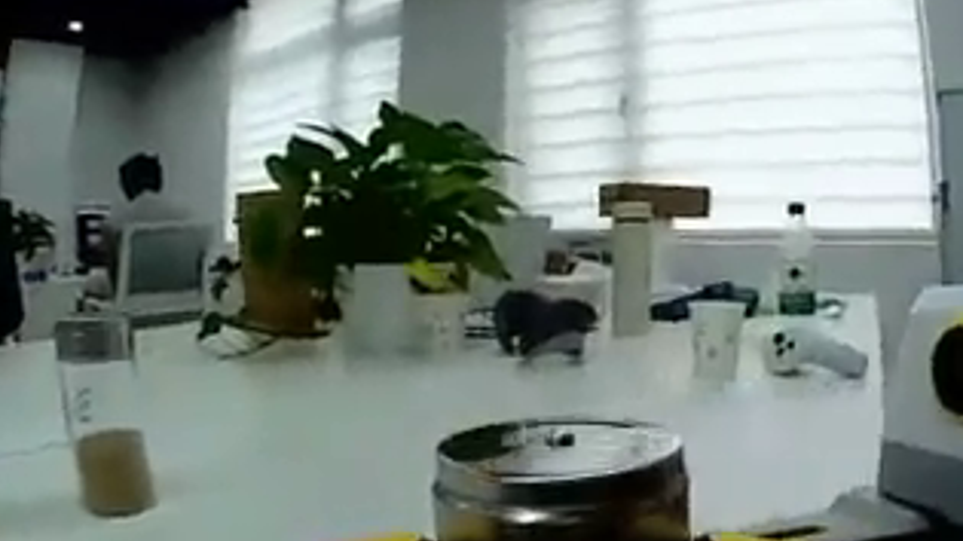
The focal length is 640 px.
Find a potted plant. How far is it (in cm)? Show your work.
Location: (405, 200)
Endpoints: (295, 256), (504, 195)
Apparent size = √((504 - 295)² + (256 - 195)²) = 218 px
Physical size ≈ 31.6 cm
Distance = focal length · physical size / apparent size = 640 · 31.6 / 218 = 92.8 cm
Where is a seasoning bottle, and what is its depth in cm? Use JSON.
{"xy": [93, 340], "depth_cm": 29.5}
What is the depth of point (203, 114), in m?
4.048
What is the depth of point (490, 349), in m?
0.947
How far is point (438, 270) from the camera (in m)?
0.883
